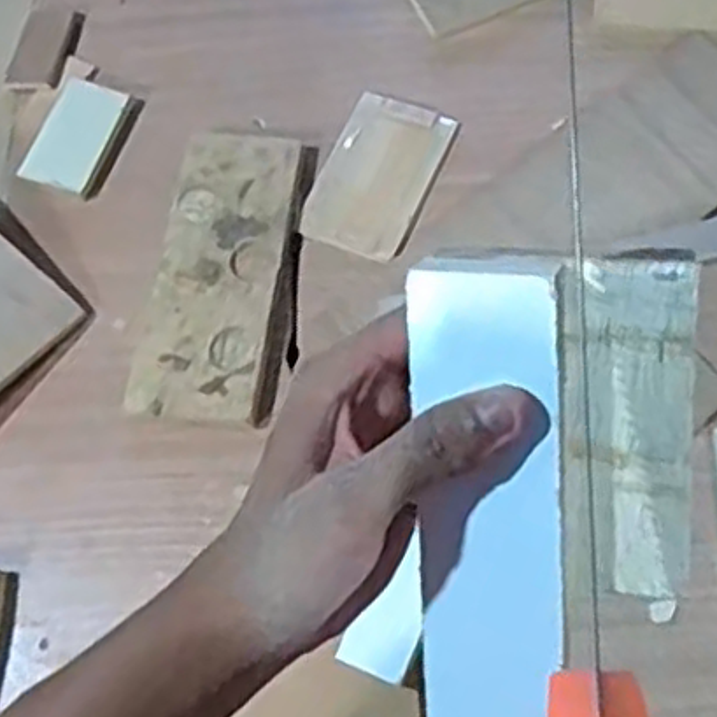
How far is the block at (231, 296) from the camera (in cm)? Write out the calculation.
Opposite edges: (264, 133), (194, 423)
Physical size ≈ 23.2 cm
Size in the image = √((264 - 194)² + (423 - 133)²) = 298 px
Focal length ≈ 1030 px
Depth = focal length × physical size / size in the image = 1030 × 23.2 / 298 = 80.2 cm
